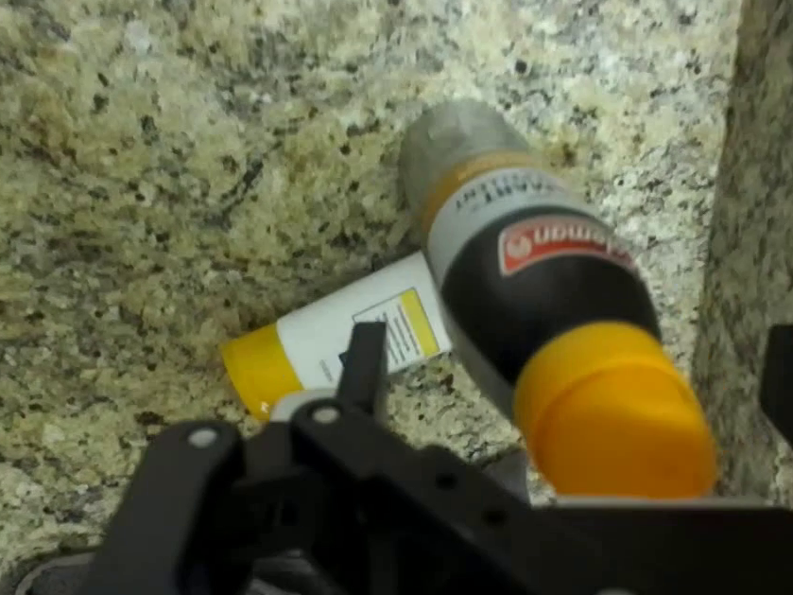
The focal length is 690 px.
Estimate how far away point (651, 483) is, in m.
0.12
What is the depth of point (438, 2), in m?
0.27
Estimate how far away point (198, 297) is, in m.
0.30
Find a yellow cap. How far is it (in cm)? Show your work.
Location: (608, 413)
Endpoints: (514, 410), (701, 410)
Apparent span = 701 − 514 = 187 px
Actual span ≈ 3.4 cm
Depth = focal length × actual span / apparent span = 690 × 3.4 / 187 = 12.5 cm
